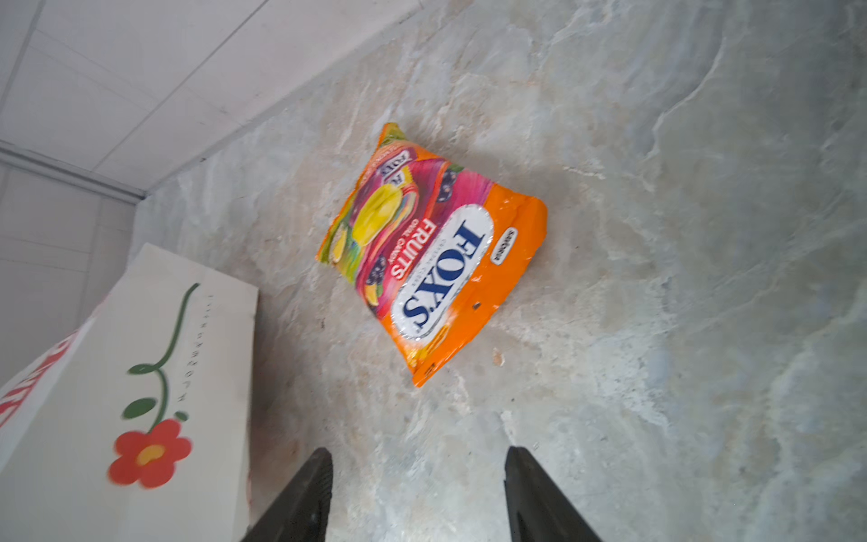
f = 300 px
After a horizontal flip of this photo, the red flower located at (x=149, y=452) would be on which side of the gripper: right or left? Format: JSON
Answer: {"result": "right"}
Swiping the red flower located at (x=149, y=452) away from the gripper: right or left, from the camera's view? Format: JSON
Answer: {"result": "left"}
